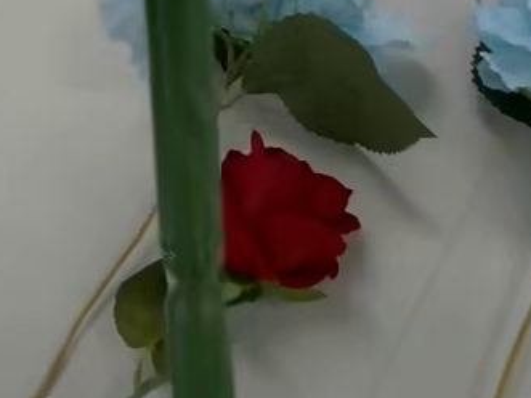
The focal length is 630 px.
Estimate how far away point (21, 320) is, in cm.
37.8
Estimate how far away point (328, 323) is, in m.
0.32
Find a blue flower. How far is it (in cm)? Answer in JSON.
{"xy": [530, 26], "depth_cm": 26.1}
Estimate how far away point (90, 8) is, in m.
0.46
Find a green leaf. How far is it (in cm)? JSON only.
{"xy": [321, 76], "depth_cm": 31.7}
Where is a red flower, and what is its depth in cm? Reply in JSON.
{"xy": [273, 215], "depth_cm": 28.5}
